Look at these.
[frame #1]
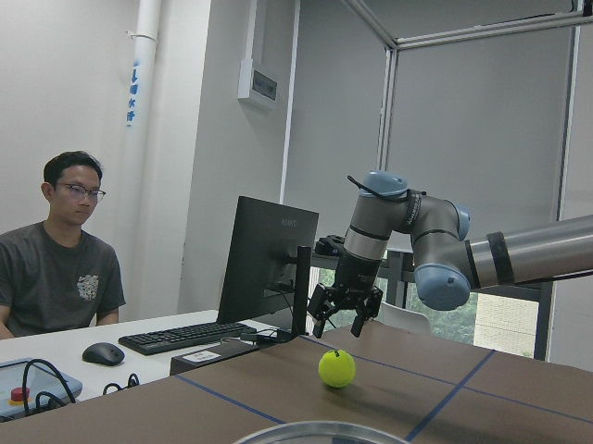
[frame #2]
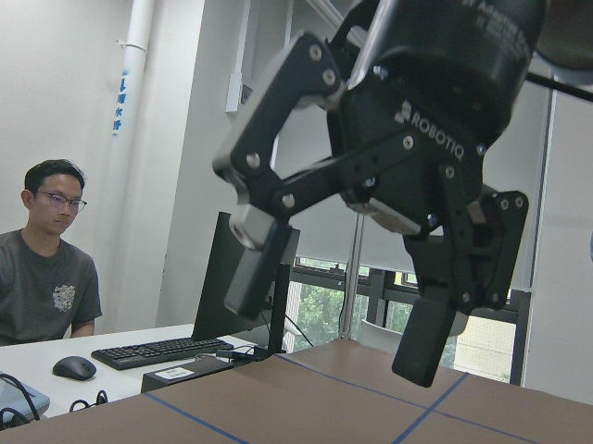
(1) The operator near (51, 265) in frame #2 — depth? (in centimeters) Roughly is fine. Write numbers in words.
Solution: one hundred fifty-four centimetres
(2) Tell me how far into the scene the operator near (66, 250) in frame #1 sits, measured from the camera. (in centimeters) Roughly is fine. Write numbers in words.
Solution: one hundred fifty-five centimetres
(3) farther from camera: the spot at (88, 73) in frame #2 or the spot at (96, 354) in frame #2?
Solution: the spot at (88, 73) in frame #2
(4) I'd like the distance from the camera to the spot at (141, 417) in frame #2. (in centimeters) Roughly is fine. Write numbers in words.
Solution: sixty-six centimetres
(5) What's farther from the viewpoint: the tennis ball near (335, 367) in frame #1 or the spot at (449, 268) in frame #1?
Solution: the tennis ball near (335, 367) in frame #1
